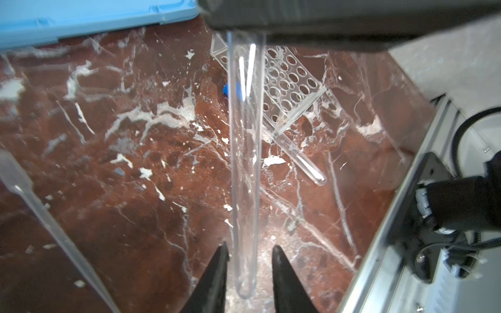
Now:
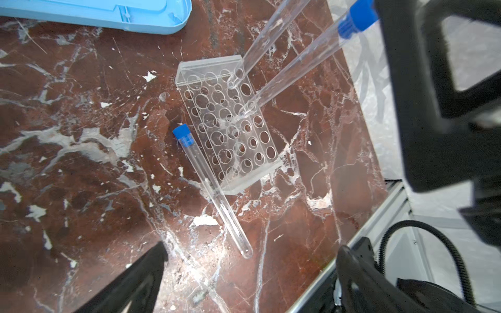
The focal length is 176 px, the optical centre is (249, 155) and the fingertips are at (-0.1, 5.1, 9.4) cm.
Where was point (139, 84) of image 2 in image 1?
[184, 62]
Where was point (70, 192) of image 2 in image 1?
[163, 154]
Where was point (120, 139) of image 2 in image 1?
[185, 107]
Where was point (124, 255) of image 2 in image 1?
[219, 198]
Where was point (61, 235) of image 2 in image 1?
[168, 188]
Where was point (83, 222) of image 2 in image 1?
[180, 176]
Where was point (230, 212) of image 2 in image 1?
[292, 150]
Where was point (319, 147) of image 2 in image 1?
[350, 80]
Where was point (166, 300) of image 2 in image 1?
[265, 232]
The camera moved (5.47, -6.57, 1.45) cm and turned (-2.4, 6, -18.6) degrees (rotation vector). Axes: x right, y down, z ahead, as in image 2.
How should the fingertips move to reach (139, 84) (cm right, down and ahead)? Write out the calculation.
Match in image 1: (184, 62)
Lens distortion: small
With the camera's turn undone = (184, 62) rotated by (2.4, -6, 18.6) degrees = (198, 29)
Shift in x = 198 − 139 = 59 px
Pixels from centre = 198 − 249 = -51 px
Depth = (focal length × move right − pixels from centre × move ahead) ÷ shift = (176 × 5.47 − (-51) × 1.45) ÷ 59 = (962.72 − (-73.95)) ÷ 59 = 1036.67 ÷ 59 = 17.6 cm
Right of the camera ≈ -11.0 cm
Down from the camera ≈ -6.7 cm
Offset = (right, down, depth) − fingertips = (-11.0, -6.7, 17.6) − (-0.1, 5.1, 9.4) = (-10.9, -11.8, 8.2) cm
Between the fingers? no
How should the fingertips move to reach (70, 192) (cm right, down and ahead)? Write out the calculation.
Match in image 1: (163, 154)
Lens distortion: small
With the camera's turn undone = (163, 154) rotated by (2.4, -6, 18.6) degrees = (145, 114)
Shift in y = 114 − 192 = -78 px
Pixels from centre = 114 − 155 = -41 px
Depth = (focal length × move down − pixels from centre × move ahead) ÷ shift = (176 × (-6.57) − (-41) × 1.45) ÷ (-78) = (-1156.32 − (-59.45)) ÷ (-78) = -1096.87 ÷ (-78) = 14.1 cm
Right of the camera ≈ -14.4 cm
Down from the camera ≈ 2.7 cm
Offset = (right, down, depth) − fingertips = (-14.4, 2.7, 14.1) − (-0.1, 5.1, 9.4) = (-14.3, -2.4, 4.7) cm
Between the fingers? no
